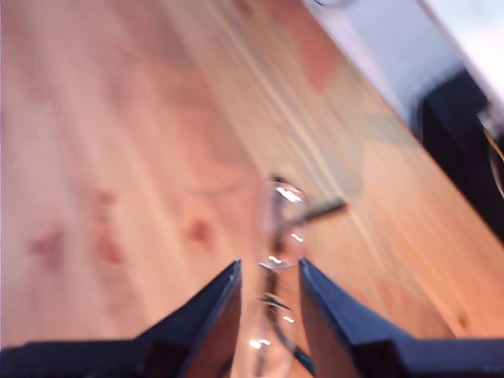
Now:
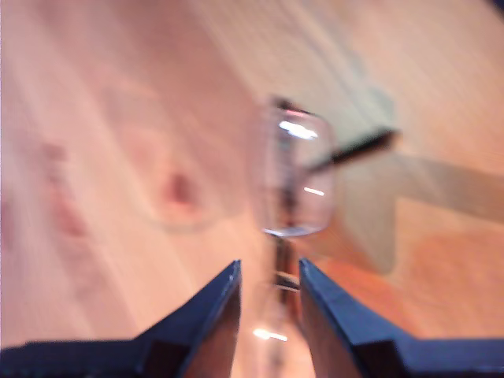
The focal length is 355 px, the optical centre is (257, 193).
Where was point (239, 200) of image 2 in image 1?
[243, 241]
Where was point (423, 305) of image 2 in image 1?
hidden
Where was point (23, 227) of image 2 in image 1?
[70, 253]
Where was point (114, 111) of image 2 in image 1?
[158, 172]
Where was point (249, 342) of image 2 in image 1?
[243, 349]
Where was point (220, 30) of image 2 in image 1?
[239, 126]
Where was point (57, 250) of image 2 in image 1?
[98, 273]
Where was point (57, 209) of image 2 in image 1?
[102, 241]
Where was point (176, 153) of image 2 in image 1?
[201, 205]
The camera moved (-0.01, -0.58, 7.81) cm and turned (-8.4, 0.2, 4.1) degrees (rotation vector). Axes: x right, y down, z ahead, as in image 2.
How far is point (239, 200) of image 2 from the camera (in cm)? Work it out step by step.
In image 1: (243, 241)
Lens distortion: small
Without the rotation = (243, 241) rotated by (8.4, -0.2, -4.1) degrees = (243, 190)
Disparity in y = 190 − 200 = -10 px
Pixels from centre = 190 − 193 = -3 px
Depth = (focal length × move down − pixels from centre × move ahead) ÷ disparity = (355 × (-0.58) − (-3) × 7.81) ÷ (-10) = (-205.9 − (-23.43)) ÷ (-10) = -182.47 ÷ (-10) = 18.2 cm
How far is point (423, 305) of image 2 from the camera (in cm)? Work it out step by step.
In image 1: hidden, so can't triangulate
Depth by eye ≈ 14.0 cm
